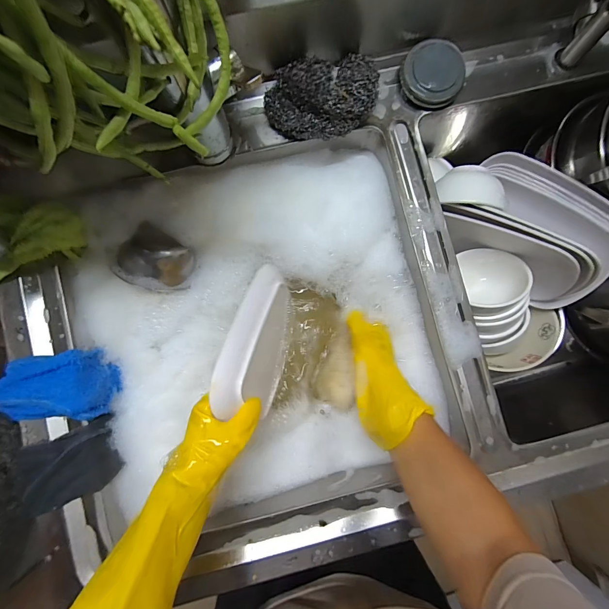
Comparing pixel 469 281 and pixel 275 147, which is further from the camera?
pixel 469 281

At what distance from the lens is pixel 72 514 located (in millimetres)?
371

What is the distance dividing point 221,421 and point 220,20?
1.130ft

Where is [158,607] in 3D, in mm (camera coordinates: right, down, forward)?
(-118, 244, 250)

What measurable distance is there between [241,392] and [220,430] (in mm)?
44

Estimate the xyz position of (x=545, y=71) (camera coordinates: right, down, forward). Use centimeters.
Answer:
(34.2, -33.1, 44.0)

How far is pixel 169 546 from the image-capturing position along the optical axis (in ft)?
0.888

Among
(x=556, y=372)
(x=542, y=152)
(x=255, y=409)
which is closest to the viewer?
(x=255, y=409)

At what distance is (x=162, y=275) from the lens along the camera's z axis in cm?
45.8

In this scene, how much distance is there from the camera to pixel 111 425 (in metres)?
0.402

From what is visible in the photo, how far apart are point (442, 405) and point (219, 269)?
36.7 centimetres

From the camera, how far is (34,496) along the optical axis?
36.1 cm

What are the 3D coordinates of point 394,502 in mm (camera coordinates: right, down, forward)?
(110, 241, 377)

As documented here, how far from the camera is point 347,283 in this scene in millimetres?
465

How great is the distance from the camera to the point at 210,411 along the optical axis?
0.333m

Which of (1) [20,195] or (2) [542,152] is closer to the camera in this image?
(1) [20,195]

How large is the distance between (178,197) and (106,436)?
1.073ft

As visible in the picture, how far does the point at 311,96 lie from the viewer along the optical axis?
0.377m

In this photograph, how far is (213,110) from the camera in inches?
9.87

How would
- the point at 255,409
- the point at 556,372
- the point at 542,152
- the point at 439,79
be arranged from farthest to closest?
the point at 556,372
the point at 542,152
the point at 439,79
the point at 255,409

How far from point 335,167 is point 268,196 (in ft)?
0.331

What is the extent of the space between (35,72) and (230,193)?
26.1cm

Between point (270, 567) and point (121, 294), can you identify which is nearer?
point (270, 567)
